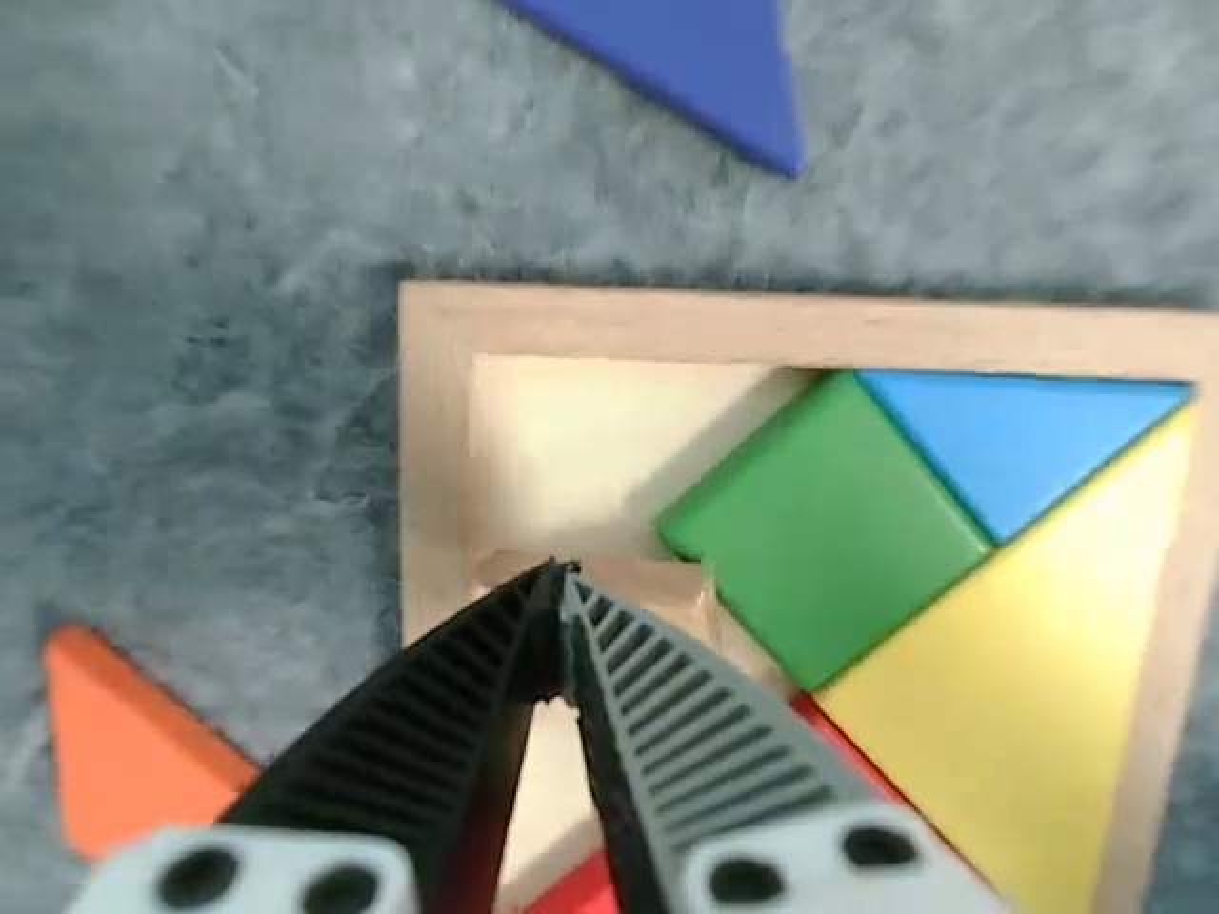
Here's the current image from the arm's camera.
Query: Would the green square have to move leftward in the picture to reach its centre?
Result: yes
Query: Suppose the planner mirrors the frame horizontally. Which side, left or right, holds the green square?
Result: left
